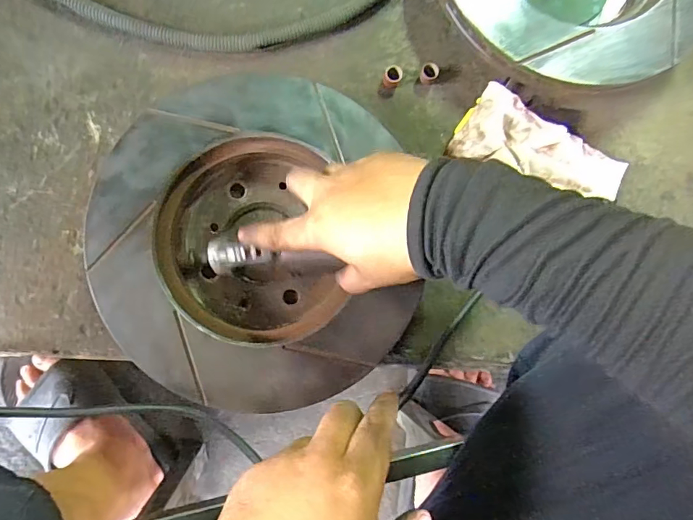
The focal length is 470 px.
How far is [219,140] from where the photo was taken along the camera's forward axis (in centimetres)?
35.5

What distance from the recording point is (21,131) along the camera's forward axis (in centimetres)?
37.6

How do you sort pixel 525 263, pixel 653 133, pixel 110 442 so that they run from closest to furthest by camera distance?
pixel 525 263 < pixel 653 133 < pixel 110 442

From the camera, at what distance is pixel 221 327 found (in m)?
0.36

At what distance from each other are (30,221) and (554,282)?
1.274ft

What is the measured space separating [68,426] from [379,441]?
430mm

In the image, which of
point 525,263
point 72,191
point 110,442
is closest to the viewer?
point 525,263

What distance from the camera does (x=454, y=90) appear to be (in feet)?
1.40

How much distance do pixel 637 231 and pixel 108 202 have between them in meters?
0.33

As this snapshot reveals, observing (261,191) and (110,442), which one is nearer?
(261,191)

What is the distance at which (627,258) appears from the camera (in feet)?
0.68

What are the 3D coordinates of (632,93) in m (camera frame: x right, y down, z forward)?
(0.256, -0.149, 0.439)

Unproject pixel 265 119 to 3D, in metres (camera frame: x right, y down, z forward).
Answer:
(-0.062, -0.107, 0.357)

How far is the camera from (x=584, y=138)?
43.0 cm

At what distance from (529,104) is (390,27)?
5.48 inches

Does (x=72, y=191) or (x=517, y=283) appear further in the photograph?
(x=72, y=191)

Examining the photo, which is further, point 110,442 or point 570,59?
point 110,442

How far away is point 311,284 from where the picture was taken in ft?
1.29

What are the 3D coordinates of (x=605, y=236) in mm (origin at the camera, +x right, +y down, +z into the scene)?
(112, -10, 211)

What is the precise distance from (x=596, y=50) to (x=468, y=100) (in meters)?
0.10

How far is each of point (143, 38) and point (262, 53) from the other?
4.04 inches

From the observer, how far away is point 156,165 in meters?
0.35

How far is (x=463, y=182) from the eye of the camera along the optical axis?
0.24 m
